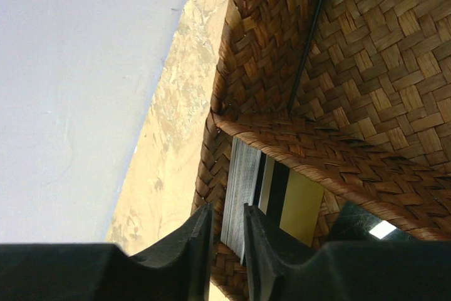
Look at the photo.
The fingertips would draw even with the brown woven divided basket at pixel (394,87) after a forward move of 5.1 centimetres.
Laterally, the brown woven divided basket lies away from the gripper tips by 9.4 centimetres to the right.
